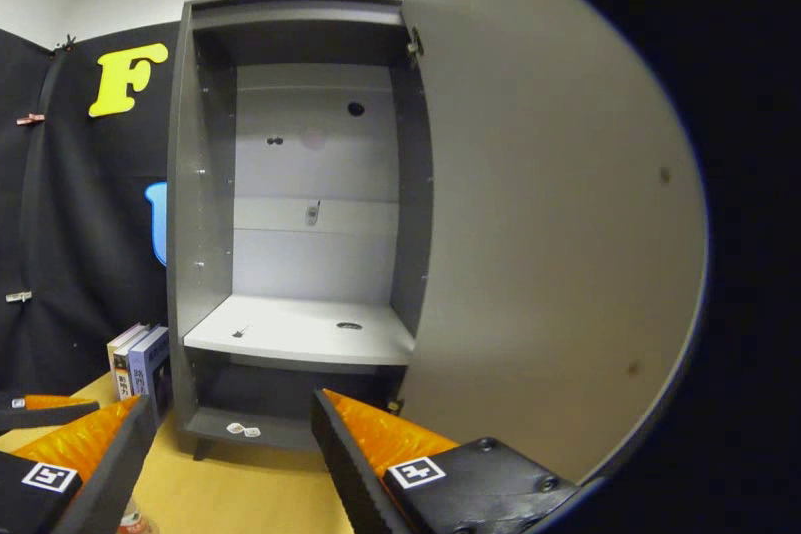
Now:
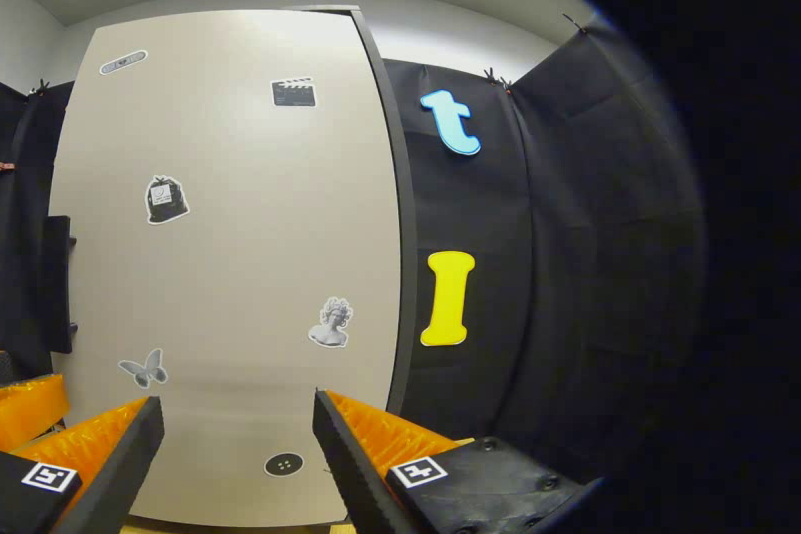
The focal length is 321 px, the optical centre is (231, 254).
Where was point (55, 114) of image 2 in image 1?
[87, 68]
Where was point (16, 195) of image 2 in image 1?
[48, 146]
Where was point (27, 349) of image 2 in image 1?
[65, 300]
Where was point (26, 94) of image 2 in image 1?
[51, 49]
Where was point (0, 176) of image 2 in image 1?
[30, 128]
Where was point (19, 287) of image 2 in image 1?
[56, 238]
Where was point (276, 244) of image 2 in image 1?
moved
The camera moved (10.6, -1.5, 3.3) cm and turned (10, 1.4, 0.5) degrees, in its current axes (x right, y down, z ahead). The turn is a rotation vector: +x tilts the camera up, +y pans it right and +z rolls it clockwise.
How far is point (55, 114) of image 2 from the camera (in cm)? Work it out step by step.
In image 1: (87, 68)
Lens distortion: too large to triangulate
Estimated depth ~ 97.8 cm
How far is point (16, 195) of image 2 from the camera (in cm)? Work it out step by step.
In image 1: (48, 146)
Lens distortion: too large to triangulate
Estimated depth ~ 95.3 cm
